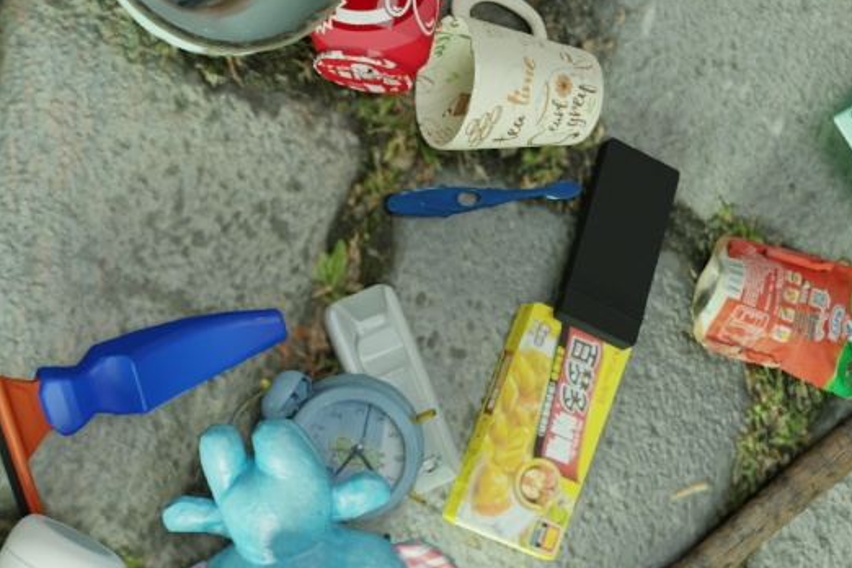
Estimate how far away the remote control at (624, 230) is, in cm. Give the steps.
Edges: (642, 151), (592, 335)
True size across the line of sight ≈ 12.4 cm
Size in the image = √((642 - 592)² + (335 - 151)²) = 191 px
Focal length ≈ 1500 px
Depth = focal length · true size / size in the image = 1500 · 12.4 / 191 = 97.4 cm
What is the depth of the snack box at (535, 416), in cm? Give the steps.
Edges: (574, 327), (495, 541)
True size across the line of sight ≈ 14.8 cm
Size in the image = √((574 - 495)² + (541 - 327)²) = 228 px
Depth = focal length · true size / size in the image = 1500 · 14.8 / 228 = 97.4 cm
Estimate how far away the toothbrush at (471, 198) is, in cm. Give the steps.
Edges: (385, 204), (580, 191)
True size across the line of sight ≈ 12.6 cm
Size in the image = √((580 - 385)² + (204 - 191)²) = 195 px
Depth = focal length · true size / size in the image = 1500 · 12.6 / 195 = 96.9 cm
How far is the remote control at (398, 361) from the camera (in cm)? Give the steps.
Edges: (353, 294), (435, 492)
True size across the line of sight ≈ 13.5 cm
Size in the image = √((435 - 353)² + (492 - 294)²) = 214 px
Depth = focal length · true size / size in the image = 1500 · 13.5 / 214 = 94.6 cm
